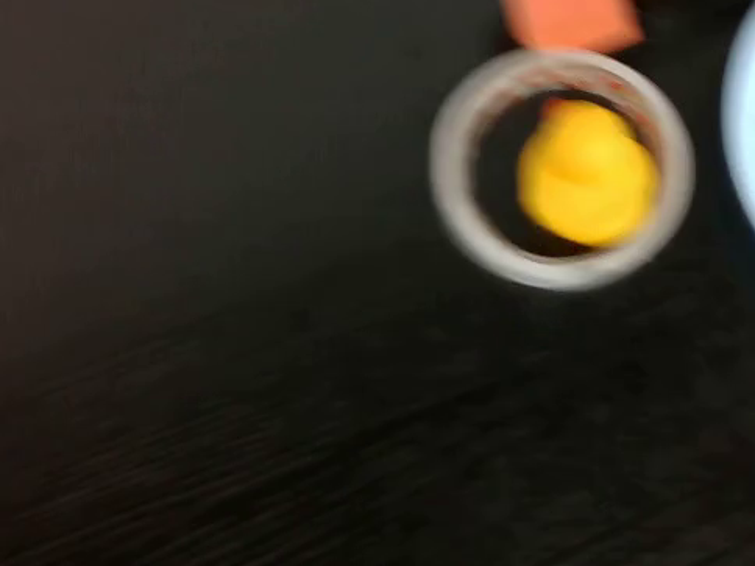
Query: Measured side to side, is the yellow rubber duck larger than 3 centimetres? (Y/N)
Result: Y
